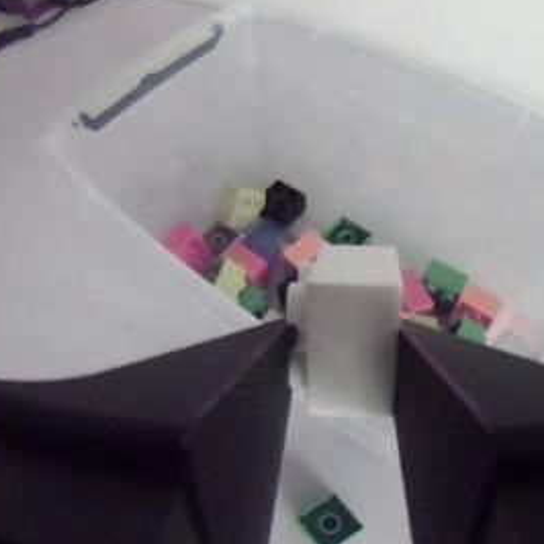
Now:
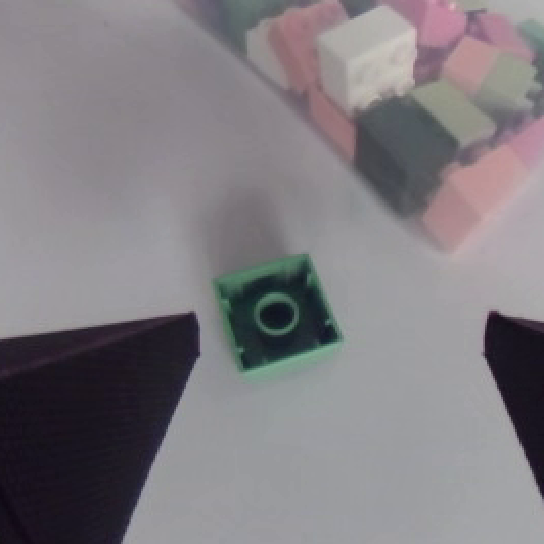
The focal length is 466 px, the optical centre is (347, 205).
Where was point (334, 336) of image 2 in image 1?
[360, 527]
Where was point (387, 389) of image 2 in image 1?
[391, 533]
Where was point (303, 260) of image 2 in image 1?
[333, 495]
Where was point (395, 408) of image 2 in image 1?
[398, 541]
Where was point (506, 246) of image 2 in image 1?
hidden
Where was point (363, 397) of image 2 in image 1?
[380, 541]
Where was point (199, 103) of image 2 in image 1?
hidden
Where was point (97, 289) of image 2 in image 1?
hidden
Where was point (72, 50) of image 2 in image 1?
[113, 357]
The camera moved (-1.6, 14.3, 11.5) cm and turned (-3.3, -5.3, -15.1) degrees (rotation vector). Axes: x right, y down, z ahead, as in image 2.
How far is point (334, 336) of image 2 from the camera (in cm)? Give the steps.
Match in image 1: (360, 527)
Lens distortion: too large to triangulate
Depth by eye: about 13.2 cm
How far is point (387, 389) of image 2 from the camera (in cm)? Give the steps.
Match in image 1: (391, 533)
Lens distortion: too large to triangulate
Depth by eye: about 14.5 cm
